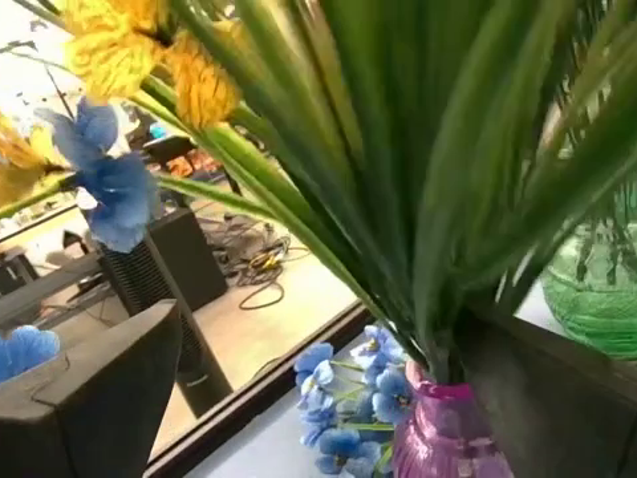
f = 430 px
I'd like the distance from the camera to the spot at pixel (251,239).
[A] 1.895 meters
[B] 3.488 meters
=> [B] 3.488 meters
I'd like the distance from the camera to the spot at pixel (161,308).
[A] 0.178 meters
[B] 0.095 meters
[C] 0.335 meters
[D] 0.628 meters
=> [B] 0.095 meters
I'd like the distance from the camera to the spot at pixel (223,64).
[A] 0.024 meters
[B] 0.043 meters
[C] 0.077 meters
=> [C] 0.077 meters
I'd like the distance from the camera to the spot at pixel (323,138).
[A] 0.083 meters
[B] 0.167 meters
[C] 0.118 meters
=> [A] 0.083 meters
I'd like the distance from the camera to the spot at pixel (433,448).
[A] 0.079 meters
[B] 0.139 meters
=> [B] 0.139 meters
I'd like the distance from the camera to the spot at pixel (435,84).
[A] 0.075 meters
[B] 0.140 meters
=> [A] 0.075 meters
